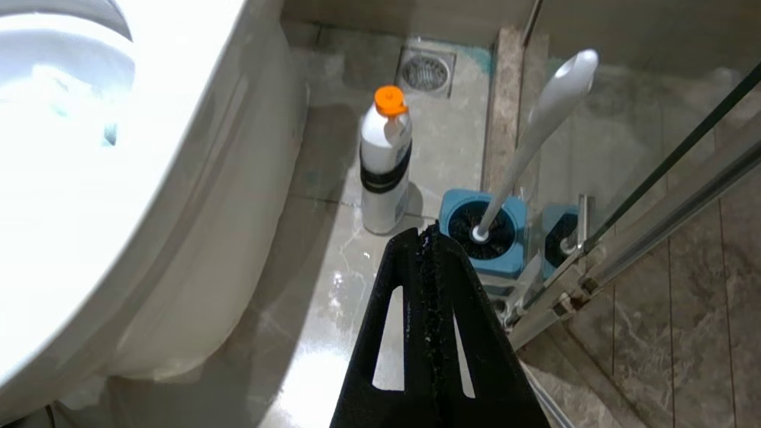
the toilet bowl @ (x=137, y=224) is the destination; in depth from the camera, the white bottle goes closer
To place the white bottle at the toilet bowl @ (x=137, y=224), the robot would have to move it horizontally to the left in the image.
